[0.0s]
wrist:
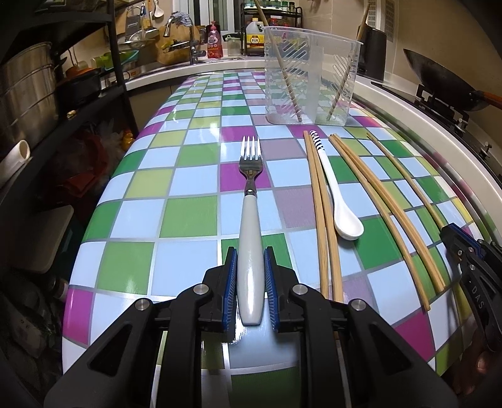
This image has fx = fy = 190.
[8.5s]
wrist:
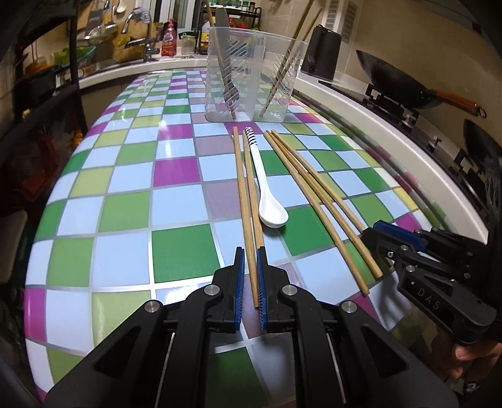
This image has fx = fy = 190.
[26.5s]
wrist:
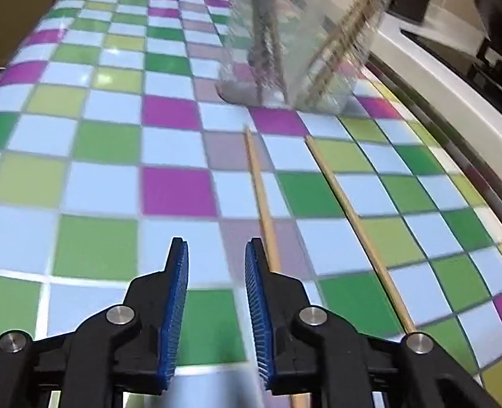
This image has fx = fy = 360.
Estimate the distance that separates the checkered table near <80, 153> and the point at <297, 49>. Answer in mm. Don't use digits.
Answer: two hundred fourteen millimetres
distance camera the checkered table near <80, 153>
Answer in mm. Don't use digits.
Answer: two hundred twenty-seven millimetres
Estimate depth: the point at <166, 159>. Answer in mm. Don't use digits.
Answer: two hundred fifty millimetres
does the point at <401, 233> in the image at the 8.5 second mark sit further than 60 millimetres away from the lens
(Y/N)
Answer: Y
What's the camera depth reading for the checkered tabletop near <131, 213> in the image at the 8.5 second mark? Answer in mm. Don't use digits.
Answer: one hundred forty-three millimetres
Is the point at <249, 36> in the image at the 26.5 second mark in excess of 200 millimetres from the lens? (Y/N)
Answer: Y
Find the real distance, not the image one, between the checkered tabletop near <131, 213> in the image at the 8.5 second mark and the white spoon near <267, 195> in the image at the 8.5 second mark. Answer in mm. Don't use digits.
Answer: one hundred twenty-one millimetres
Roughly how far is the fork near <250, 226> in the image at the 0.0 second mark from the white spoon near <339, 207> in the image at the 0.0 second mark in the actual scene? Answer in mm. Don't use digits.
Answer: seventy-five millimetres
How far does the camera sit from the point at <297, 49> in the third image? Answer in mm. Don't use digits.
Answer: three hundred six millimetres
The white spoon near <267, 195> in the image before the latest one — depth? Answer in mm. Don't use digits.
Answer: one hundred seventy-one millimetres
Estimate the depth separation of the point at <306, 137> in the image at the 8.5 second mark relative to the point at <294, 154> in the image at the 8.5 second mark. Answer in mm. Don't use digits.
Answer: fifty millimetres
